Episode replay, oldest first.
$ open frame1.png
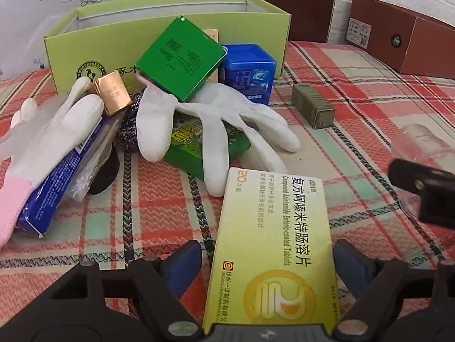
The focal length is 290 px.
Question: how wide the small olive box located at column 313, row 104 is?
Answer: The estimated width of the small olive box located at column 313, row 104 is 3.1 cm.

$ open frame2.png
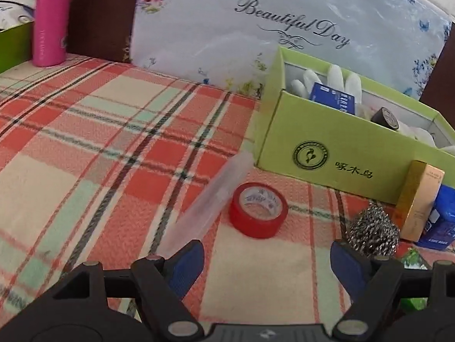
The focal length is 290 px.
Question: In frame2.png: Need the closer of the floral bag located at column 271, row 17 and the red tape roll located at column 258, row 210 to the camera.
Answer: Of the floral bag located at column 271, row 17 and the red tape roll located at column 258, row 210, the camera is closer to the red tape roll.

